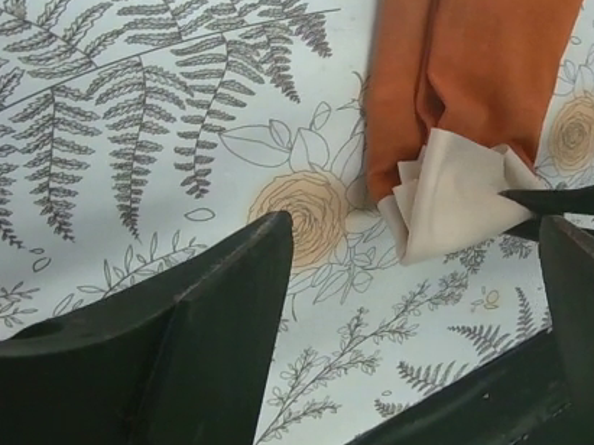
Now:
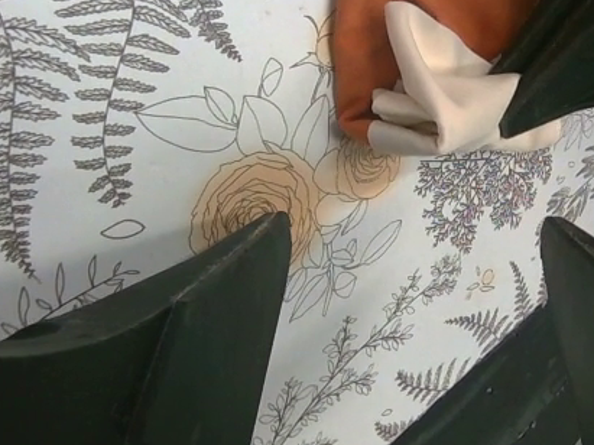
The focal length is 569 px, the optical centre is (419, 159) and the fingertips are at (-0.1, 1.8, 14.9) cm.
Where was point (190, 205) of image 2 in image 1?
[248, 204]
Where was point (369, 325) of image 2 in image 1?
[379, 318]
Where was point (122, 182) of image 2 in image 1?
[203, 181]
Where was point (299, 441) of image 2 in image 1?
[310, 399]
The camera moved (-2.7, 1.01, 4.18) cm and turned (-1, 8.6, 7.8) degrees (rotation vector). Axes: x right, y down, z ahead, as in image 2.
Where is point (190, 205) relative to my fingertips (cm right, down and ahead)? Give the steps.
Same point in image 1: (248, 204)
Lens distortion: small
Corrected for the turn = (248, 204) rotated by (1, -8.6, -7.8) degrees = (158, 226)
Disparity in x = 158 - 190 = -32 px
Pixels from centre = 158 - 419 = -261 px
Depth = (focal length * move right - pixels from centre * move ahead) / disparity = (569 * (-2.7) - (-261) * 4.18) / (-32) = (-1536.3 - (-1090.98)) / (-32) = -445.32 / (-32) = 13.9 cm
Right of the camera = (x - centre x) * depth / focal length = (190 - 419) * 13.9 / 569 = -5.6 cm
Down from the camera = (y - centre y) * depth / focal length = (205 - 159) * 13.9 / 569 = 1.1 cm
From the fingertips = (right, down, depth) - fingertips = (-5.6, 1.1, 13.9) - (-0.1, 1.8, 14.9) = (-5.5, -0.7, -1.0) cm
Between the fingers? no
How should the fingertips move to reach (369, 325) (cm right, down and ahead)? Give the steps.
Same point in image 1: (379, 318)
Lens distortion: small
Corrected for the turn = (379, 318) rotated by (1, -8.6, -7.8) degrees = (314, 320)
Disparity in x = 314 - 369 = -55 px
Pixels from centre = 314 - 419 = -105 px
Depth = (focal length * move right - pixels from centre * move ahead) / disparity = (569 * (-2.7) - (-105) * 4.18) / (-55) = (-1536.3 - (-438.9)) / (-55) = -1097.4 / (-55) = 20.0 cm
Right of the camera = (x - centre x) * depth / focal length = (369 - 419) * 20.0 / 569 = -1.8 cm
Down from the camera = (y - centre y) * depth / focal length = (325 - 159) * 20.0 / 569 = 5.8 cm
From the fingertips = (right, down, depth) - fingertips = (-1.8, 5.8, 20.0) - (-0.1, 1.8, 14.9) = (-1.7, 4.0, 5.1) cm
Between the fingers? no
